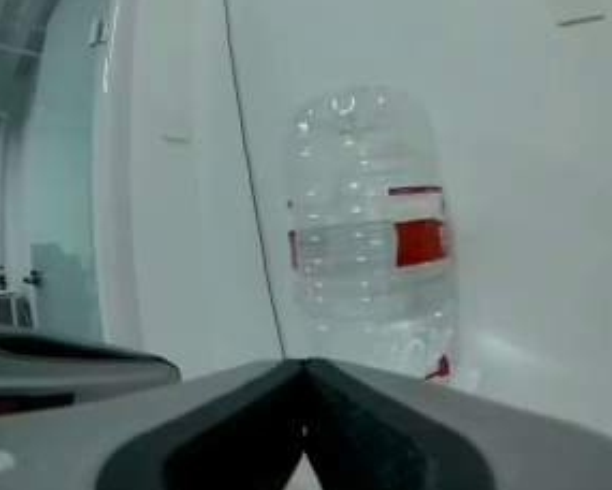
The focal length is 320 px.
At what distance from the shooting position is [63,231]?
92.7cm

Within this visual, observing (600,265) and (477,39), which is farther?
(477,39)

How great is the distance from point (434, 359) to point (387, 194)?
0.867 feet

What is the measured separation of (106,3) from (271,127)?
67.7cm

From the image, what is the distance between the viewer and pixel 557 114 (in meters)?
0.440

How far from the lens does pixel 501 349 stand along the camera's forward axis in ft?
1.773

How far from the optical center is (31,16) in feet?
6.080

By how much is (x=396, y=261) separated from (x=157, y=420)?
0.369 m

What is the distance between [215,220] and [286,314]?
336 millimetres

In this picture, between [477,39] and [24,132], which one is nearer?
[477,39]

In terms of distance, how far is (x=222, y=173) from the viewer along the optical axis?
2.854ft

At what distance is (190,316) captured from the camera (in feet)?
2.982

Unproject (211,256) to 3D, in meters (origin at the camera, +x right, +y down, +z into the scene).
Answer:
(-0.273, 0.037, 0.924)

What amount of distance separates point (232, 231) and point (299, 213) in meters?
0.430

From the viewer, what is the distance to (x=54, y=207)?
987 mm

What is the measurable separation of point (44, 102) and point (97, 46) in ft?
2.254

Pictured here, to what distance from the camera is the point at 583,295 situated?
45.4 centimetres

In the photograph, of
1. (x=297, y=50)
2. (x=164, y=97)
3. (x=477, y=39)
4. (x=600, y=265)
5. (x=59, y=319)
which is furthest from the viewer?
(x=59, y=319)

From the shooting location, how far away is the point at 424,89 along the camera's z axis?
0.560m

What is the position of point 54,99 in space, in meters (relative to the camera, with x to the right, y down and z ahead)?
(-1.011, -0.546, 1.016)

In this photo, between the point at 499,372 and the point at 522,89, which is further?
the point at 499,372

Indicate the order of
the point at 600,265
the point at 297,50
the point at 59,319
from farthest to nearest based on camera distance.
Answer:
the point at 59,319 > the point at 297,50 > the point at 600,265

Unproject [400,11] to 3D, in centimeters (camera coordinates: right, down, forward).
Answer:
(20.1, -48.2, 55.6)
